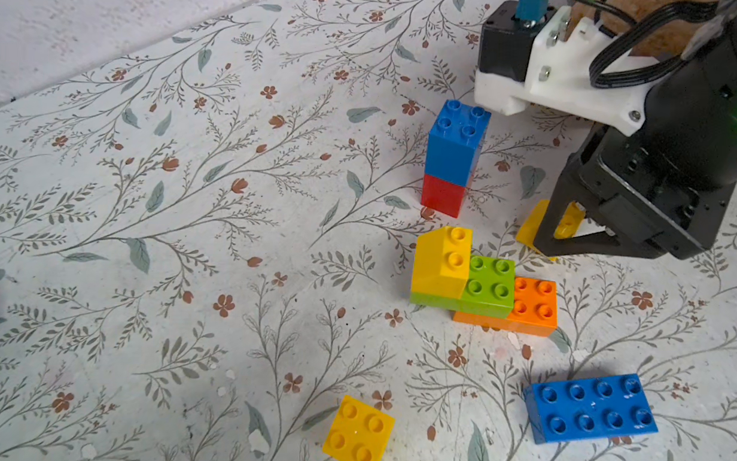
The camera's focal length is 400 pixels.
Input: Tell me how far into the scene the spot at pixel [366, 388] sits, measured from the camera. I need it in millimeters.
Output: 263 millimeters
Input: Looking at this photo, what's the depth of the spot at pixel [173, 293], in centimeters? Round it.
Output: 30 centimeters
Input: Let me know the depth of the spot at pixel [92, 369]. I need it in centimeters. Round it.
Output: 28 centimeters
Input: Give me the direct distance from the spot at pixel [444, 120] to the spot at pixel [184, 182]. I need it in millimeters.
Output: 231 millimeters
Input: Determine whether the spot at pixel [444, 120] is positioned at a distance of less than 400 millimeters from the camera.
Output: Yes
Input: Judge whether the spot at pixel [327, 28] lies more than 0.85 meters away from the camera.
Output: No
